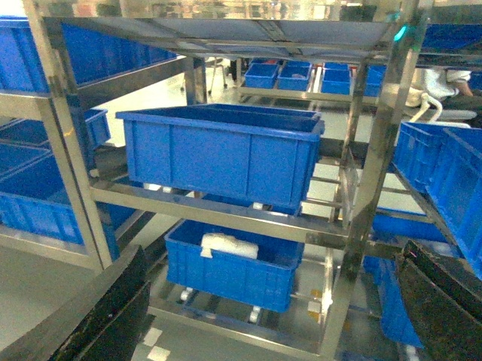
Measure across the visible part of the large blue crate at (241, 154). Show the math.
Actual size ≈ 44.6 cm
Opposite edges: (126, 142), (314, 163)
Apparent size = √((314 − 126)² + (163 − 142)²) = 189 px
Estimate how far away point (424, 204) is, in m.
0.77
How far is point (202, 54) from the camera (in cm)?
110.2
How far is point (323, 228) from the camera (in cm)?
62.6
